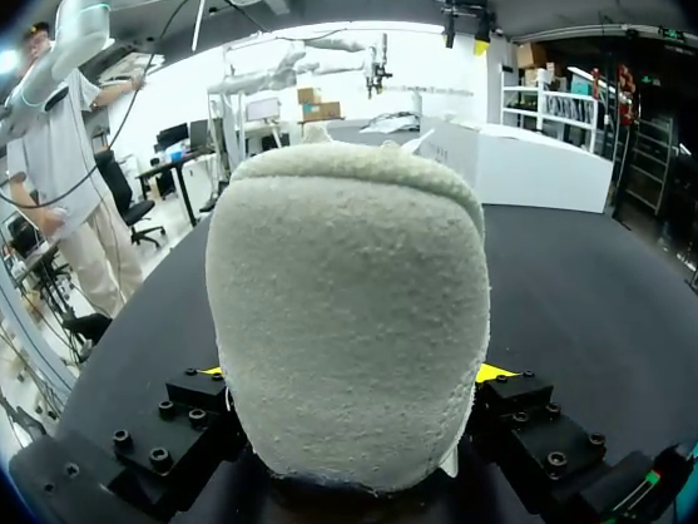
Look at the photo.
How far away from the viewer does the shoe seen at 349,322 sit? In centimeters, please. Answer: Approx. 4.8 cm.
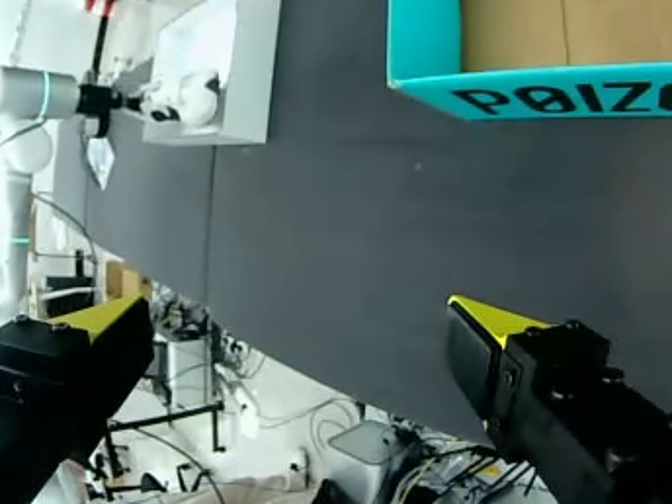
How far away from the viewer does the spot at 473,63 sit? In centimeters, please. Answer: Approx. 44.2 cm.
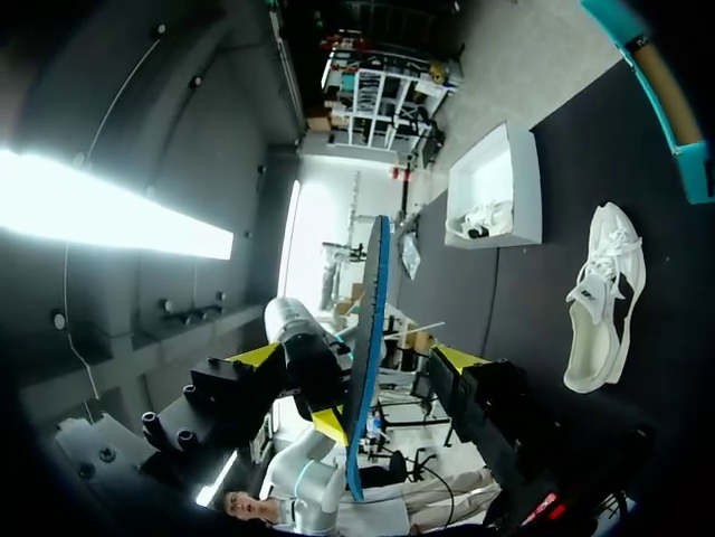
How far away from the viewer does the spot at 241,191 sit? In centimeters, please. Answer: Approx. 382.4 cm.
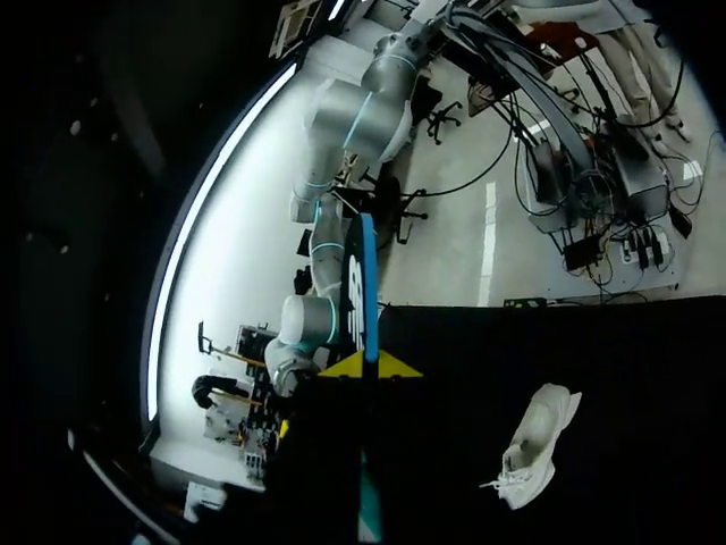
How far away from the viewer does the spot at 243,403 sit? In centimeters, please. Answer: Approx. 232.2 cm.
